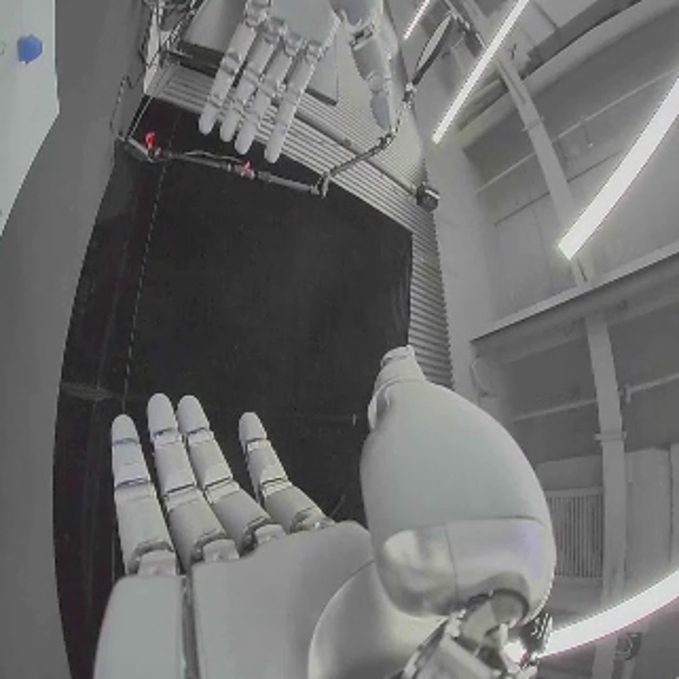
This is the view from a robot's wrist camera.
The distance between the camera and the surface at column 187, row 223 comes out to 0.9 m.
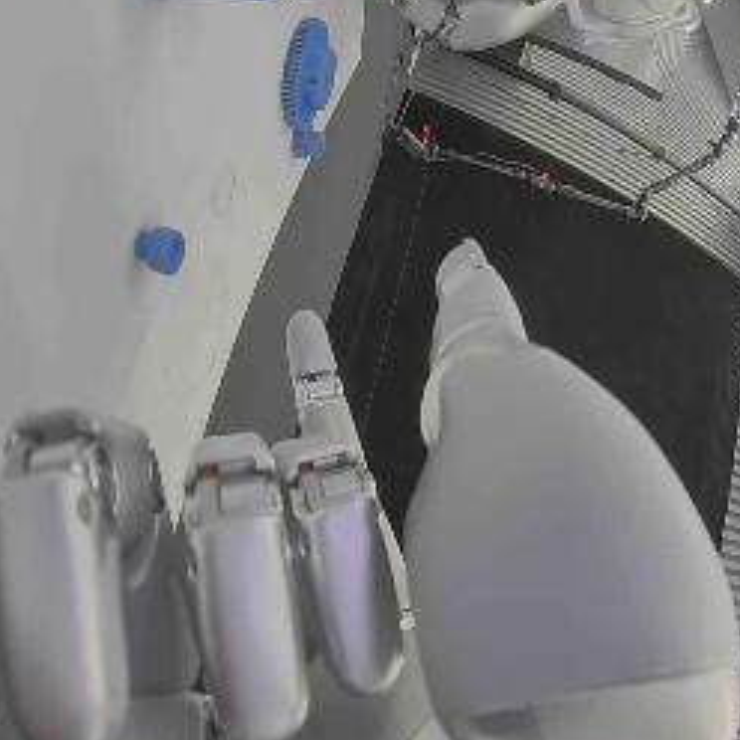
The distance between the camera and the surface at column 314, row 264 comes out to 0.5 m.
